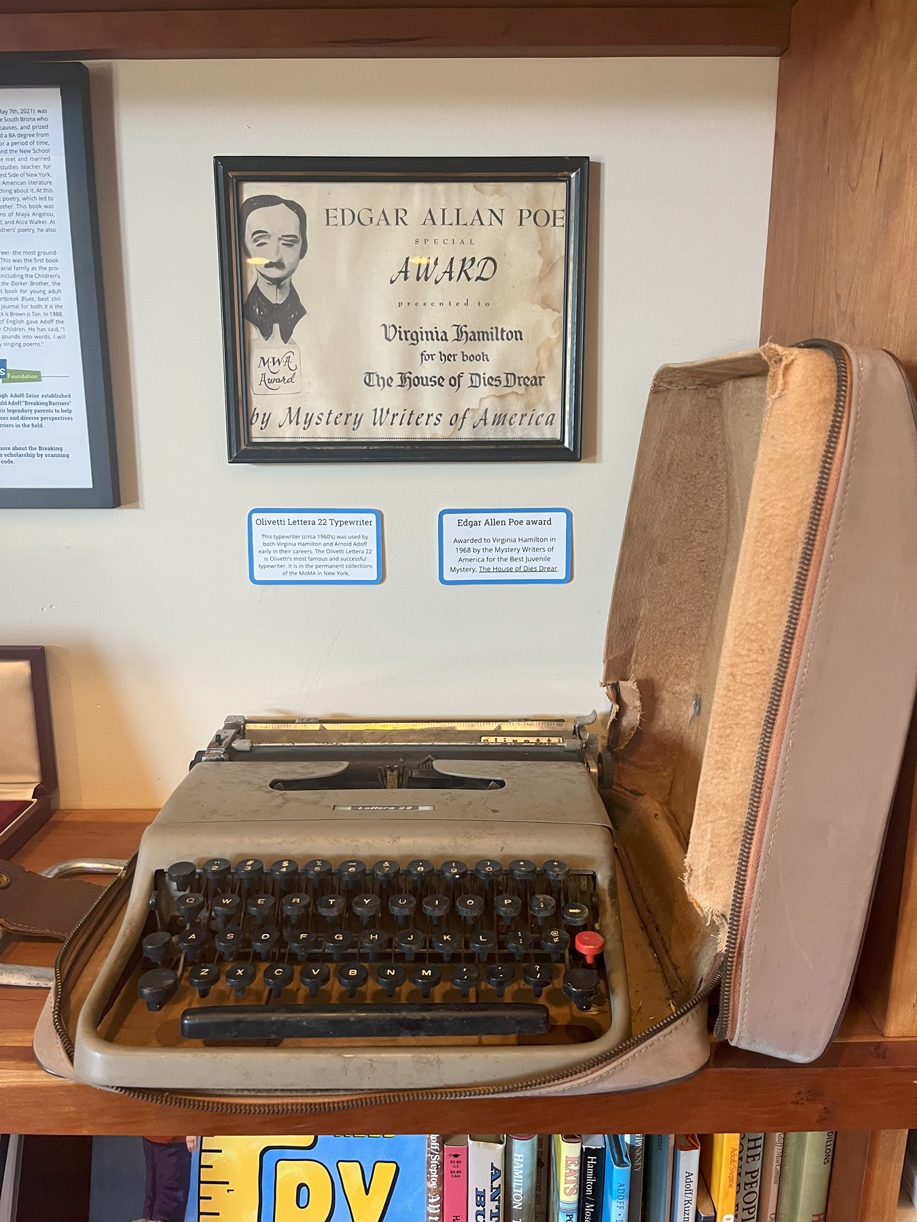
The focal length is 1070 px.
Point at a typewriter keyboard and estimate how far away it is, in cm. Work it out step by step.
Position in the image: (375, 950)
Endpoints: (140, 950), (599, 953)
Size in pixels = √((599 − 140)² + (953 − 950)²) = 459 px
Actual size ≈ 24.2 cm
Distance = focal length × actual size / size in pixels = 1070 × 24.2 / 459 = 56.4 cm
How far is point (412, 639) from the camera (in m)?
0.799
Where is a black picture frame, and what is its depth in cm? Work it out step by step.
Position in the image: (401, 171)
Endpoints: (221, 296), (581, 314)
Size in pixels = √((581 − 221)² + (314 − 296)²) = 360 px
Actual size ≈ 24.4 cm
Distance = focal length × actual size / size in pixels = 1070 × 24.4 / 360 = 72.5 cm
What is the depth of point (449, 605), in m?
0.793
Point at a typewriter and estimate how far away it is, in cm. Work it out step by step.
Position in the image: (368, 913)
Endpoints: (99, 977), (613, 859)
Size in pixels = √((613 − 99)² + (977 − 859)²) = 527 px
Actual size ≈ 28.7 cm
Distance = focal length × actual size / size in pixels = 1070 × 28.7 / 527 = 58.3 cm
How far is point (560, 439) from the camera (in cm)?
75.4
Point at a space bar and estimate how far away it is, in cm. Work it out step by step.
Position in the image: (357, 1020)
Endpoints: (181, 1024), (548, 1017)
Size in pixels = √((548 − 181)² + (1024 − 1017)²) = 367 px
Actual size ≈ 18.0 cm
Distance = focal length × actual size / size in pixels = 1070 × 18.0 / 367 = 52.5 cm
